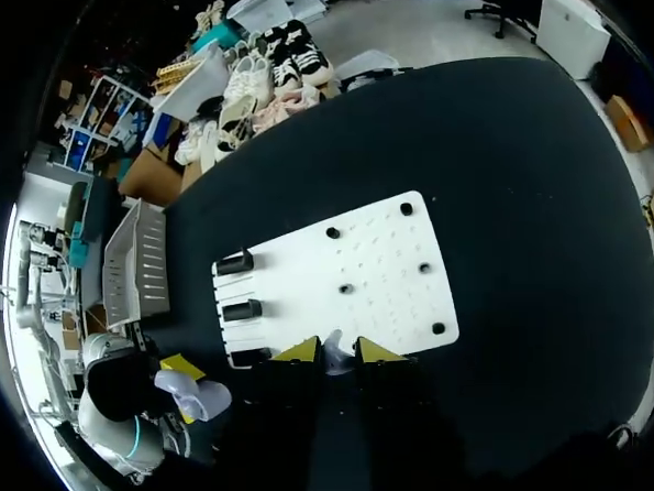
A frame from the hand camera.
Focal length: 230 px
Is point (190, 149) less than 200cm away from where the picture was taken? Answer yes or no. yes
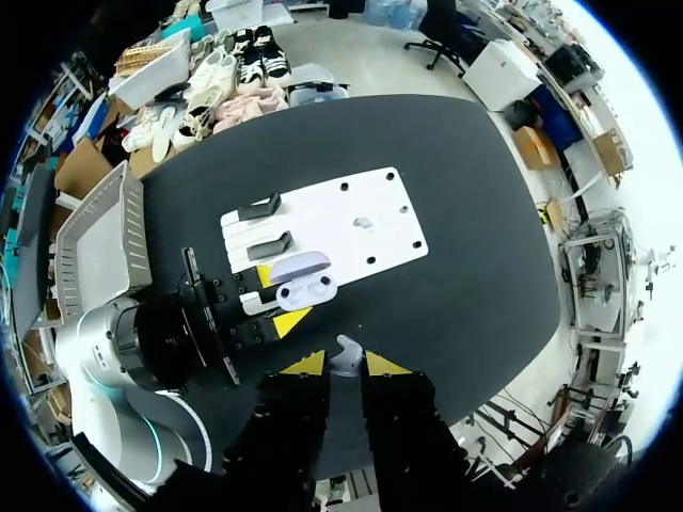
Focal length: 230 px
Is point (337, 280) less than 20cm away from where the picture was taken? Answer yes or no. no
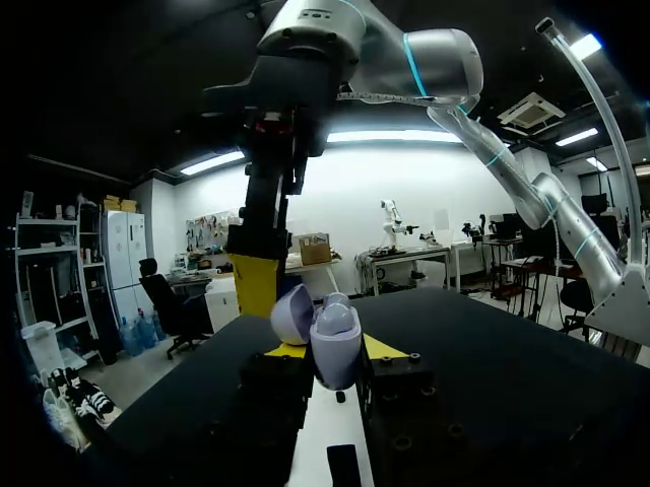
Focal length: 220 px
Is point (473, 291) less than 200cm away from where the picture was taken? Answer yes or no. no
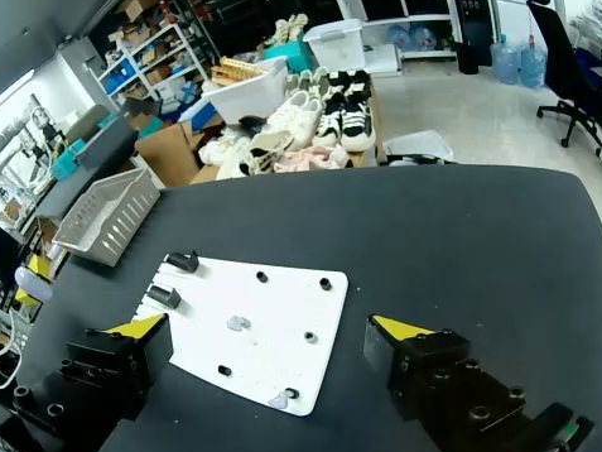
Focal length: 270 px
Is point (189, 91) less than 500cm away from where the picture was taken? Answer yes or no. yes
